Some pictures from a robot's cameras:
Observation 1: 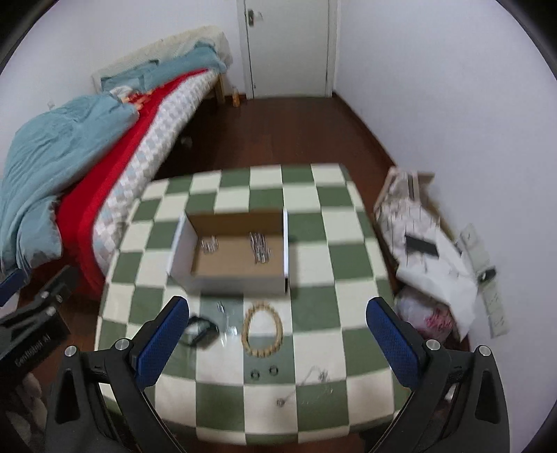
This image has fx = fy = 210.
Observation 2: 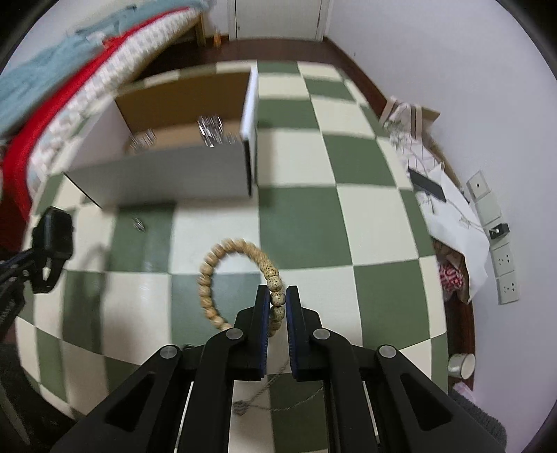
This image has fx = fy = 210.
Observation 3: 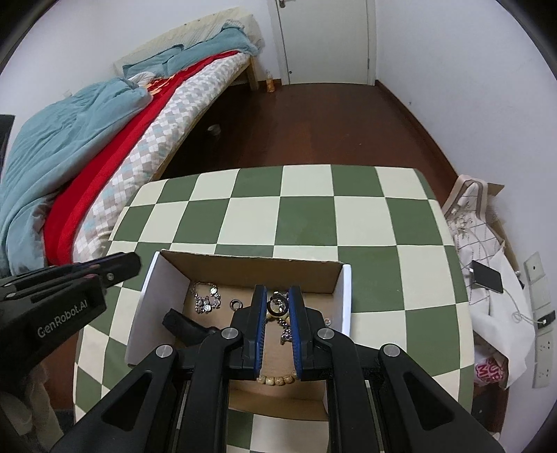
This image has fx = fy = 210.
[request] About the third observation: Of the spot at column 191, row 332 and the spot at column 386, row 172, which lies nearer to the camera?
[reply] The spot at column 191, row 332
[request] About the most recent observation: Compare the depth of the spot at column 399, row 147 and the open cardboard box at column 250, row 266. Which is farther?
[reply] The spot at column 399, row 147
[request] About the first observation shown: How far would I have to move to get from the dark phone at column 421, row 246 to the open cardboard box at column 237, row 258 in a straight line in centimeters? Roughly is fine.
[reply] About 64 centimeters
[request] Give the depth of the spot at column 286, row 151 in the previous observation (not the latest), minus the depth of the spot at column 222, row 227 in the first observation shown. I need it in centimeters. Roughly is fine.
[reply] -17 centimeters
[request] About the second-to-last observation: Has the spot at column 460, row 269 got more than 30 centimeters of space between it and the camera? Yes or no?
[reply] Yes
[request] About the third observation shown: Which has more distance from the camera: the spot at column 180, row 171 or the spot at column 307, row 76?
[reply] The spot at column 307, row 76
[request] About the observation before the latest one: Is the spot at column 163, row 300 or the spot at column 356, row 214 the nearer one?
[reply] The spot at column 163, row 300
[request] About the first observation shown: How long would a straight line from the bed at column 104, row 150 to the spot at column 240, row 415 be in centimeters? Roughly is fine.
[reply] About 88 centimeters
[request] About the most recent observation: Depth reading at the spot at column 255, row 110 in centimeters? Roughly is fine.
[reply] About 143 centimeters
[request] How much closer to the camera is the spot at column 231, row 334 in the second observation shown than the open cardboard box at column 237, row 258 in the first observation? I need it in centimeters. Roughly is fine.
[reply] 30 centimeters
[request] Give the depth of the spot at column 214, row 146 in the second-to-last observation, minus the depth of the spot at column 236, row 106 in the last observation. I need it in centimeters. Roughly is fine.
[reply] -141 centimeters
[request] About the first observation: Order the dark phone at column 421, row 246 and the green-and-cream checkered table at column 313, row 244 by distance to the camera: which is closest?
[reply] The green-and-cream checkered table
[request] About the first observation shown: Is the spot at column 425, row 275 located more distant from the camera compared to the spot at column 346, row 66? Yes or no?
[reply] No
